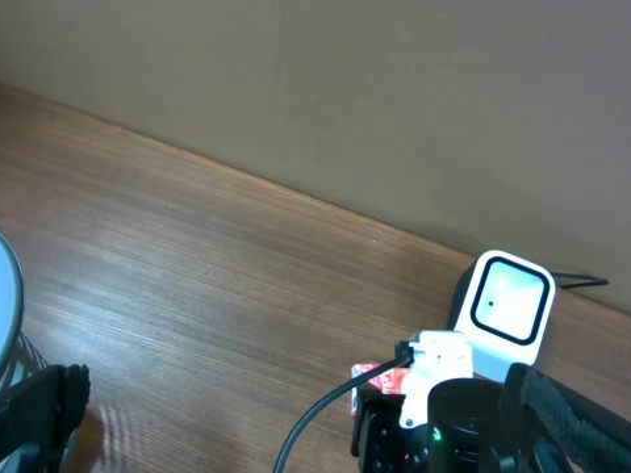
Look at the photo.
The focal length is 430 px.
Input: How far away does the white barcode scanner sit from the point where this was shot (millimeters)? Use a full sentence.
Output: The depth of the white barcode scanner is 465 mm.
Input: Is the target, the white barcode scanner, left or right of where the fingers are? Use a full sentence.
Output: Relative to my fingers, the white barcode scanner is on my right.
